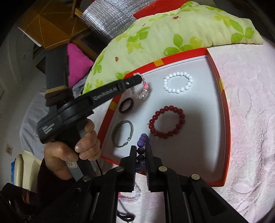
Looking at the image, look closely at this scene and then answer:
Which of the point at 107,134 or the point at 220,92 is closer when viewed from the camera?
the point at 220,92

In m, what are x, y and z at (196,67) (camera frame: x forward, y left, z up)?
(0.189, -0.129, 0.120)

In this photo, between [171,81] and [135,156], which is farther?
[171,81]

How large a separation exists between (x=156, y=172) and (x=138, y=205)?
118mm

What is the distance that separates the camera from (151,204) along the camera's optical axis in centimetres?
12.6

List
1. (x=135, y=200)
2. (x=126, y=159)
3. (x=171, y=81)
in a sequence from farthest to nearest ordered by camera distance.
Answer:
(x=171, y=81) > (x=135, y=200) > (x=126, y=159)

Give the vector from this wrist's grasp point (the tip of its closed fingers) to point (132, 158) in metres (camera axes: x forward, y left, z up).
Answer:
(-0.033, 0.008, 0.001)

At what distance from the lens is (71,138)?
11.6 cm

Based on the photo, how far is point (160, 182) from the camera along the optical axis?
0.07 m

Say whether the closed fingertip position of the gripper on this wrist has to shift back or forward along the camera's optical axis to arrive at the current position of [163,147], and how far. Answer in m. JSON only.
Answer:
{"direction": "forward", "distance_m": 0.033}

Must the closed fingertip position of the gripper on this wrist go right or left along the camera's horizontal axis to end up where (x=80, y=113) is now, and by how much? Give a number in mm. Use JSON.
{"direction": "left", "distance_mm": 57}

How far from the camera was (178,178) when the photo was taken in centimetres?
6.7

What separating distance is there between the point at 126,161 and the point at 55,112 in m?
0.09

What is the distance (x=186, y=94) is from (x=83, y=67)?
30.17 inches

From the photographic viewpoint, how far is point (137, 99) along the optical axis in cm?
26.3

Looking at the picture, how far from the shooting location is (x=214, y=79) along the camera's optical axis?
15.1 centimetres

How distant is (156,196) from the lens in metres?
0.13

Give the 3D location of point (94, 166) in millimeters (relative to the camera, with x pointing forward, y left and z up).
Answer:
(149, 73, -73)

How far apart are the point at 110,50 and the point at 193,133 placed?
1.395ft

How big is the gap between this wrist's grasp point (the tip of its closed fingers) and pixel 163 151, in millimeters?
48

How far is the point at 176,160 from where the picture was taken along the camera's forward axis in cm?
13.9

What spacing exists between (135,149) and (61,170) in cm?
13.2

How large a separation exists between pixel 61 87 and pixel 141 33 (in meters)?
0.33

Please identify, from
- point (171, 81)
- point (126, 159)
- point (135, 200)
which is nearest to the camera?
point (126, 159)

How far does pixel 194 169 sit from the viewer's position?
0.380 ft

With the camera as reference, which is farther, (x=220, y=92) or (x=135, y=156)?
(x=220, y=92)

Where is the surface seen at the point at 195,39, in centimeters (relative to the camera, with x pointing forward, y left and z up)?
(18.9, -15.1, 22.0)
